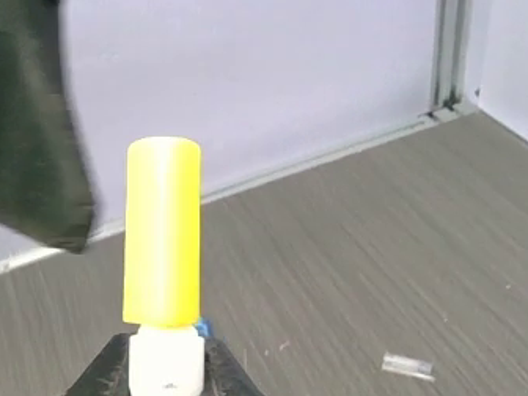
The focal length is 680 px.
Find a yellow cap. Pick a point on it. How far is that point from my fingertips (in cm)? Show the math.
Where the fingertips would meet: at (163, 352), depth: about 14.9 cm
Yellow cap: at (164, 165), depth: about 11.1 cm
Forward = object depth - fingertip depth = 11.1 - 14.9 = -3.8 cm
Right of the fingertips: about 0.1 cm
Down from the fingertips: about -3.5 cm
Straight-line distance = sqrt(forward^2 + right^2 + down^2) = sqrt((-3.8)^2 + 0.1^2 + (-3.5)^2) = 5.2 cm
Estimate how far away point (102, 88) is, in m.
0.777
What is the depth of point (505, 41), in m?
0.789
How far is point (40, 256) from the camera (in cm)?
83.0
